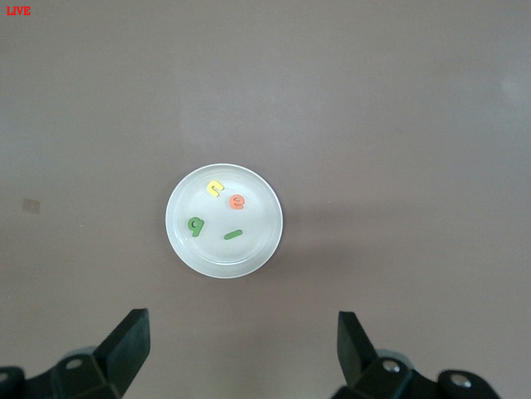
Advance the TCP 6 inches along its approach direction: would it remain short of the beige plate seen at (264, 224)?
yes
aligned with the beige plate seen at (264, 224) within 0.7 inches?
no
